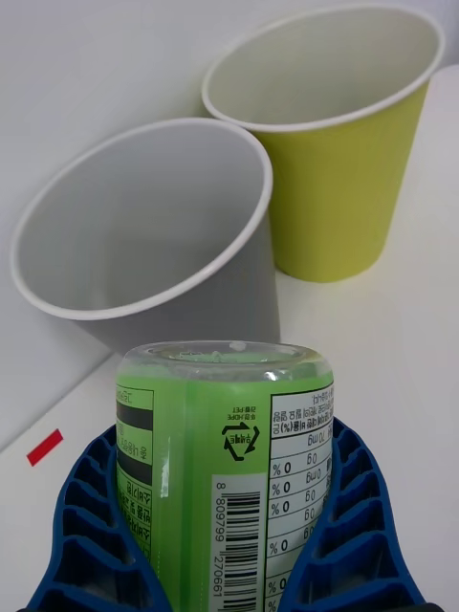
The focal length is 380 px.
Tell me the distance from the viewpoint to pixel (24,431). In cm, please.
47.1

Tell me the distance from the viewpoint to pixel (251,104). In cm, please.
39.3

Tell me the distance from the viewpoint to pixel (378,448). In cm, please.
35.4

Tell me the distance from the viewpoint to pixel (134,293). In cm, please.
41.7

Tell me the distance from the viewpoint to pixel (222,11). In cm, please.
34.4

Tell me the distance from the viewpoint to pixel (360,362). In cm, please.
41.0

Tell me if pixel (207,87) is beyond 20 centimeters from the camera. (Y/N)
Y

